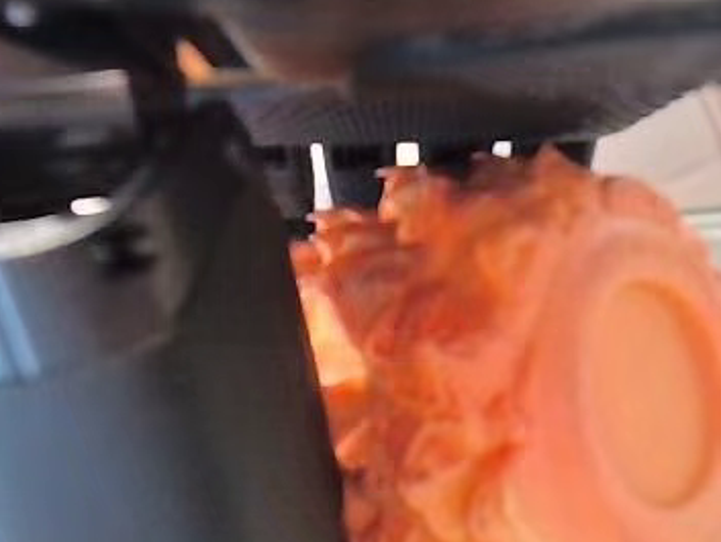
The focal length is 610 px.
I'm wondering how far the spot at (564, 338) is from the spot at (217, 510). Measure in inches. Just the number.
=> 1.9
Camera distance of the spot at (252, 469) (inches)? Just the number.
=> 2.7
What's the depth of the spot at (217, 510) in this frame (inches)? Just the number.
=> 2.7
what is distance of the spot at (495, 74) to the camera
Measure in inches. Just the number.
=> 2.5
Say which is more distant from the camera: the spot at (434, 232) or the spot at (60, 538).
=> spot at (434, 232)
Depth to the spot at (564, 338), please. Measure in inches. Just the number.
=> 3.2
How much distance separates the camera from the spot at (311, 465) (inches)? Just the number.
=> 3.0
